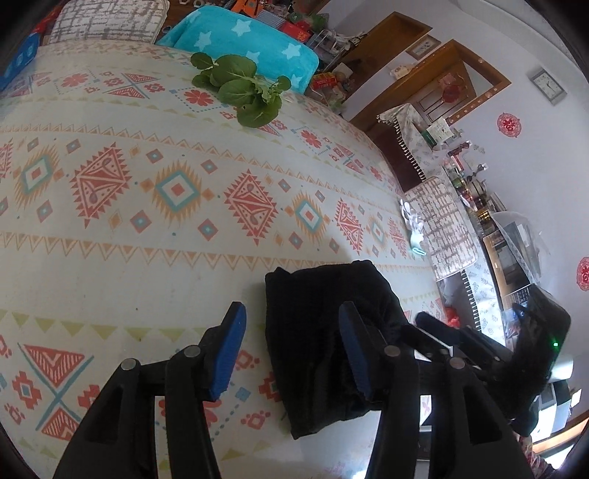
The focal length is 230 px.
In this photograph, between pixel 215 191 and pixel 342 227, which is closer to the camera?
pixel 215 191

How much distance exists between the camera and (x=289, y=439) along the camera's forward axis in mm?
166

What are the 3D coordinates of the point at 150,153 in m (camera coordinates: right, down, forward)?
(-0.163, -0.107, 0.204)

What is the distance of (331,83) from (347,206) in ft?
10.55

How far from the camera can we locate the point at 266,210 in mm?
276

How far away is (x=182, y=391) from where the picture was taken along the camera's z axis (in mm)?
56

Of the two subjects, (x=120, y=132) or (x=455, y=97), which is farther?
(x=455, y=97)

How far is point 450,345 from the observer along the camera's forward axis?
141 millimetres

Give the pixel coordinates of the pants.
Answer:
(328,332)

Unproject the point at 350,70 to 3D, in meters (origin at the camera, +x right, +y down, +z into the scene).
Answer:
(0.919, -2.836, 2.716)

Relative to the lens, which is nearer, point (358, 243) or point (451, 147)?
point (358, 243)

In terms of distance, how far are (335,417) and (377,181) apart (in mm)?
548

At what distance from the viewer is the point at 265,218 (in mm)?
270

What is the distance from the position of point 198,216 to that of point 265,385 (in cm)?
17.9

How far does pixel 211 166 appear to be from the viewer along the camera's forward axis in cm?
25.2

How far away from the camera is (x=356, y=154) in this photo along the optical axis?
552 mm

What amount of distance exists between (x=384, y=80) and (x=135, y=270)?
321.7cm

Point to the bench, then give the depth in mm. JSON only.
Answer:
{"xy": [147, 258], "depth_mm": 169}

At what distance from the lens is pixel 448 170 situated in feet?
4.11
